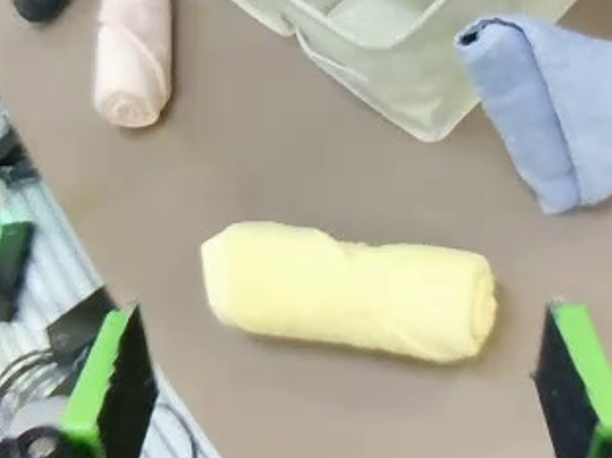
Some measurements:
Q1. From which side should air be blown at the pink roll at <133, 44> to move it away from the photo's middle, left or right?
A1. Right

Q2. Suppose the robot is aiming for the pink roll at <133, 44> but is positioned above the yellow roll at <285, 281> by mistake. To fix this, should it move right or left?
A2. Left

